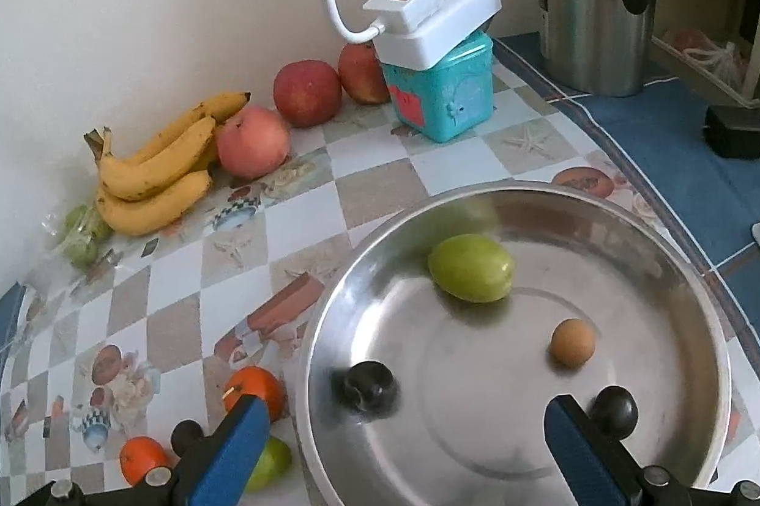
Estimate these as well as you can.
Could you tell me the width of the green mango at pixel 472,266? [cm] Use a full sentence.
The green mango at pixel 472,266 is roughly 5.2 centimeters across.
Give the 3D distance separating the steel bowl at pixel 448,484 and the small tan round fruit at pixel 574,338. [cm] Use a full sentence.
The small tan round fruit at pixel 574,338 lies at a distance from the steel bowl at pixel 448,484 of about 10.3 centimeters.
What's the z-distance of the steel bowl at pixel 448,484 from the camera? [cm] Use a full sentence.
The depth of the steel bowl at pixel 448,484 is 18.2 centimeters.
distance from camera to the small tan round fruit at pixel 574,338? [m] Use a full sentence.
The depth of the small tan round fruit at pixel 574,338 is 0.184 meters.
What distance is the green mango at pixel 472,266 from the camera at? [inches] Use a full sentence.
The distance from the camera to the green mango at pixel 472,266 is 8.1 inches.
